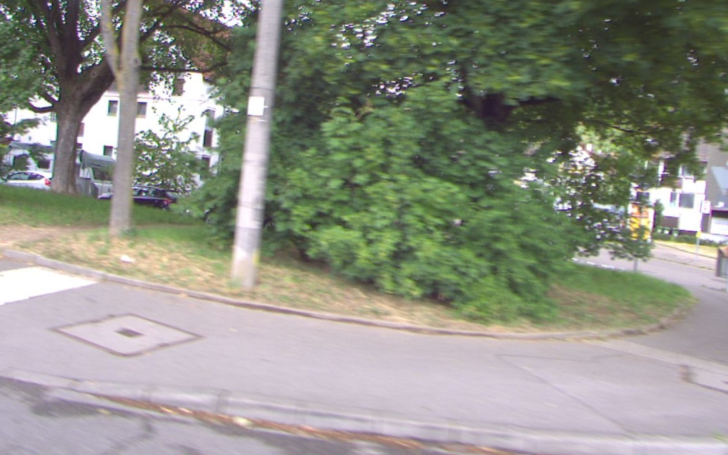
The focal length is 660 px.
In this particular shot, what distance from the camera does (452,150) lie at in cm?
868

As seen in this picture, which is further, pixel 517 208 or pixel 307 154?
pixel 307 154

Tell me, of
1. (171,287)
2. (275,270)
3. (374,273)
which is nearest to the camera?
(171,287)

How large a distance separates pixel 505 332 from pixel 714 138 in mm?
10167

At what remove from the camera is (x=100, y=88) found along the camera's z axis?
20.6 m

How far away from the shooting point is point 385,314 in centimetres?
778

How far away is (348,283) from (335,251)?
3.51 ft

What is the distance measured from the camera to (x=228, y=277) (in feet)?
26.7

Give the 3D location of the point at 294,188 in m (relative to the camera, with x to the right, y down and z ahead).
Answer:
(-0.97, -0.53, 9.28)

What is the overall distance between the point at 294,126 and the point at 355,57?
1.99 m

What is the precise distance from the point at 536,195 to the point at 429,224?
1400 millimetres

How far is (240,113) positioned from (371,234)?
248 cm

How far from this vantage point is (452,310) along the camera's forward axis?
26.8 feet

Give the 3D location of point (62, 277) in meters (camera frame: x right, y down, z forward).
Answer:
(-3.34, 0.54, 7.30)

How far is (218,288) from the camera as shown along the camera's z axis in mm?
7689

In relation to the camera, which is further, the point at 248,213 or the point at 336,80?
the point at 336,80

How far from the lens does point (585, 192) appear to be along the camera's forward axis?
18.4 meters

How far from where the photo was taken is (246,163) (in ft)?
25.3

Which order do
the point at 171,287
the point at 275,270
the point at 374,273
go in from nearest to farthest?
the point at 171,287
the point at 374,273
the point at 275,270

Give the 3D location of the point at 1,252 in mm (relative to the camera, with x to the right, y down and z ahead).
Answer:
(-4357, 288, 7891)

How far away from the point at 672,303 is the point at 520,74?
26.9 feet

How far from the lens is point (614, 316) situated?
10.3 m
